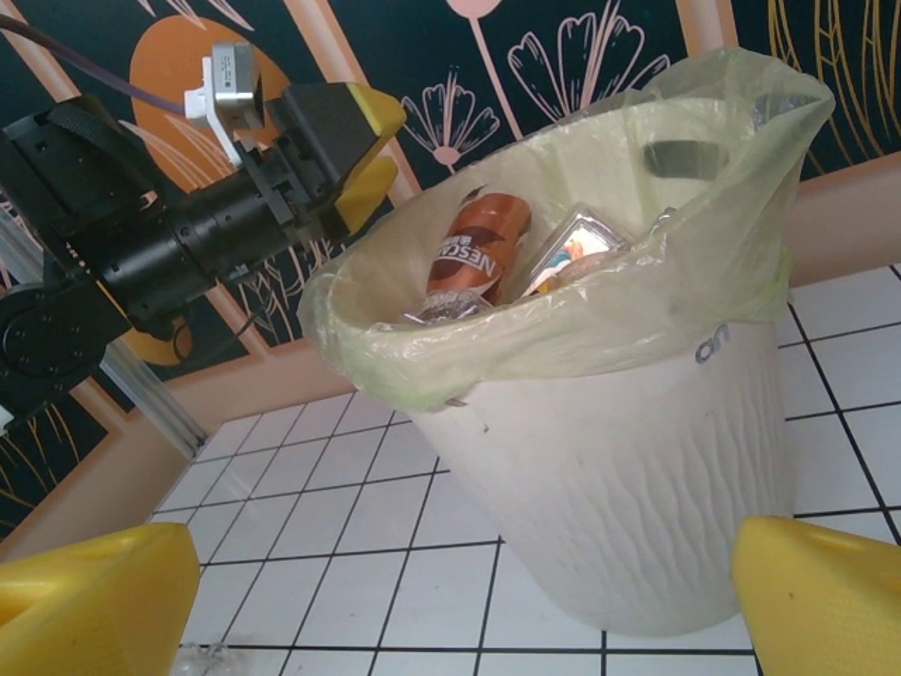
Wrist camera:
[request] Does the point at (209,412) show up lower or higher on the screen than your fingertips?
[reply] higher
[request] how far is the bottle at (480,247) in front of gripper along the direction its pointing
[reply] 315 millimeters
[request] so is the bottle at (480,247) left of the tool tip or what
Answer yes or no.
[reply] no
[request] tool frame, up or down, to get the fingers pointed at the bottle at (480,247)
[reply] down
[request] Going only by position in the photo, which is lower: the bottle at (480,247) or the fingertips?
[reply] the fingertips
